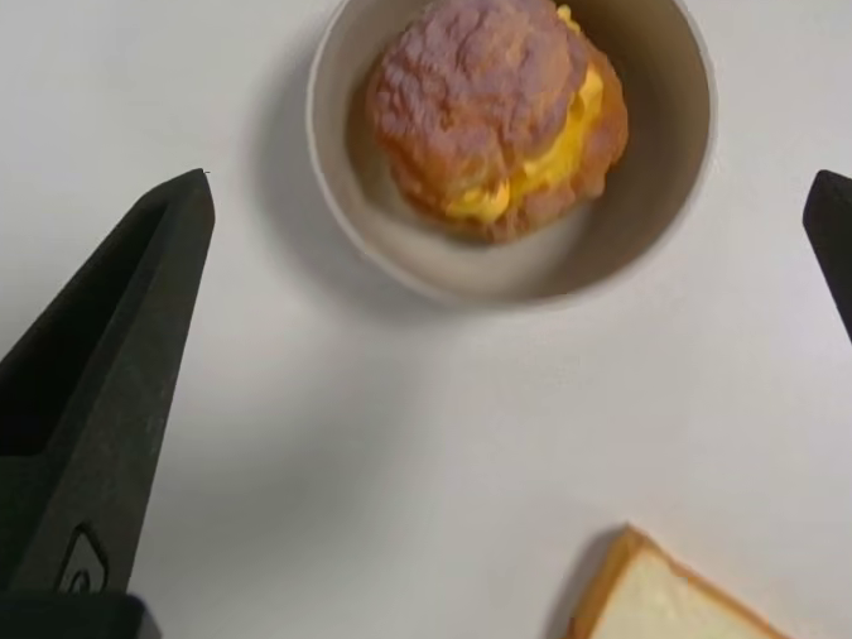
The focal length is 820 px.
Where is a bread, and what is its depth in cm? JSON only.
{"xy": [499, 120], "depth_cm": 26.0}
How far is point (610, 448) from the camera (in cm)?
28.6
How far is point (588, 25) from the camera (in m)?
0.295
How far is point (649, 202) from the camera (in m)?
0.277
